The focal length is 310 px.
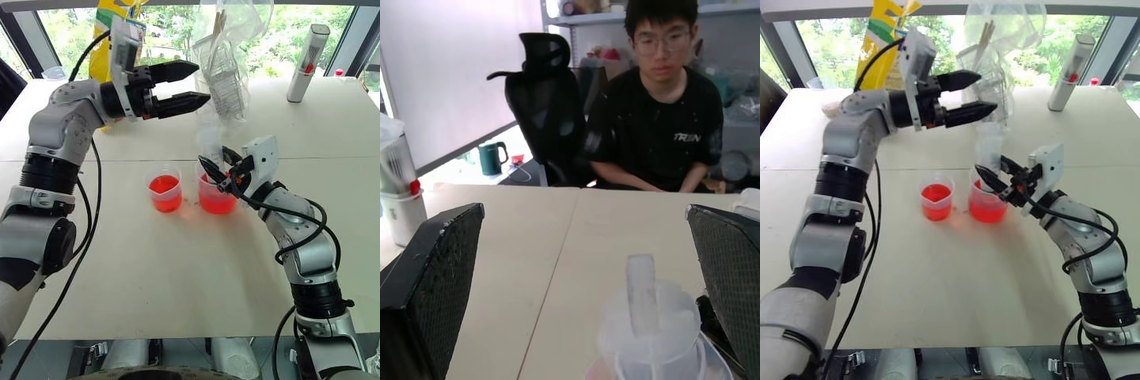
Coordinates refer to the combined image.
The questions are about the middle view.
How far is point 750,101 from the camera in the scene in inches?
56.28

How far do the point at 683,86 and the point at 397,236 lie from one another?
83.0 cm

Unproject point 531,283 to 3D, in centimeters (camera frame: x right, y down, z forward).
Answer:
(-5.5, 13.2, 43.4)

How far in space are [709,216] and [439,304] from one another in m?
0.07

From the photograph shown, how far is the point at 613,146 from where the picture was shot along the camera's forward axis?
991 mm

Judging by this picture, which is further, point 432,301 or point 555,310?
point 555,310

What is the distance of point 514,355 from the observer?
0.33 metres

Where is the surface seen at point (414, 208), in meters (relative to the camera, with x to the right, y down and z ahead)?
(-0.259, 0.031, 0.505)

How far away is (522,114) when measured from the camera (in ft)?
3.65

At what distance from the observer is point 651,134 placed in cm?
94.9

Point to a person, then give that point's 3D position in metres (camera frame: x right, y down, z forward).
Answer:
(662, 119), at (0.272, -0.210, 0.935)

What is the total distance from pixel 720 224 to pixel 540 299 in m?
0.36

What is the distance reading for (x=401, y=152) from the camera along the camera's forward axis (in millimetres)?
478

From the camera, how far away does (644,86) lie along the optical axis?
3.019 feet

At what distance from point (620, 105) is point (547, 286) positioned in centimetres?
67.2

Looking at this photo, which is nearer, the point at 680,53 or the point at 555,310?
the point at 555,310

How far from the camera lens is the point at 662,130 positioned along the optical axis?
943mm

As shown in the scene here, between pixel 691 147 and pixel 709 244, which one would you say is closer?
pixel 709 244
